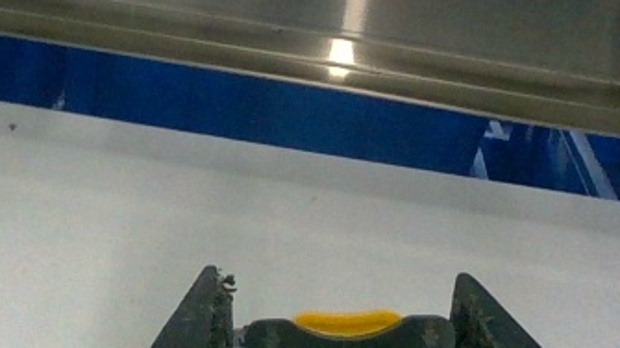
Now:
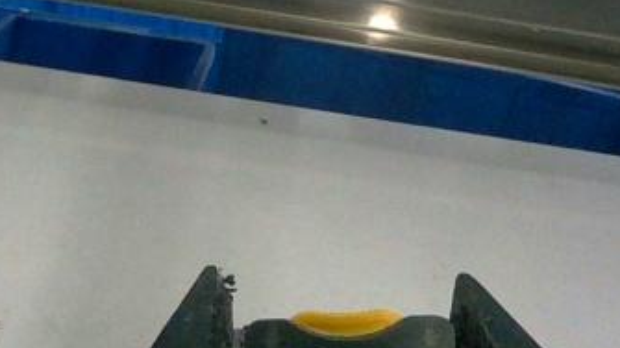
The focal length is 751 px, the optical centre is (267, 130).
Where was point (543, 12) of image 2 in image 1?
[270, 10]
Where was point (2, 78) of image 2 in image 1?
out of view
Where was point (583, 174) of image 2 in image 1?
[357, 189]
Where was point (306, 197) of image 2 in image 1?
[20, 211]
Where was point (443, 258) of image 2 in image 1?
[150, 282]
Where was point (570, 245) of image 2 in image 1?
[308, 268]
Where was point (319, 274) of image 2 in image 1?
out of view
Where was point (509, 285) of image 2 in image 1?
hidden
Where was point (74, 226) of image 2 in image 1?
out of view
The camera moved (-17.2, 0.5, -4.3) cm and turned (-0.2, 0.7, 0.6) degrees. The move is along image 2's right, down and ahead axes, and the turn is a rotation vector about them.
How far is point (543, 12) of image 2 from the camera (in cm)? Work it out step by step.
In image 1: (270, 10)
Lens distortion: small
With the camera's turn undone = (270, 10) rotated by (0.2, -0.7, -0.6) degrees = (260, 7)
Parallax in x = 260 - 543 = -283 px
Pixels from centre = 260 - 267 = -7 px
Depth = (focal length · move right - pixels from centre · move ahead) / parallax = (751 · (-17.2) - (-7) · (-4.3)) / (-283) = (-12917.2 - 30.1) / (-283) = -12947.3 / (-283) = 45.8 cm
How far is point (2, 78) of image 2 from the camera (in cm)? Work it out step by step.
In image 1: out of view, so can't triangulate
Estimated depth ≈ 53.1 cm
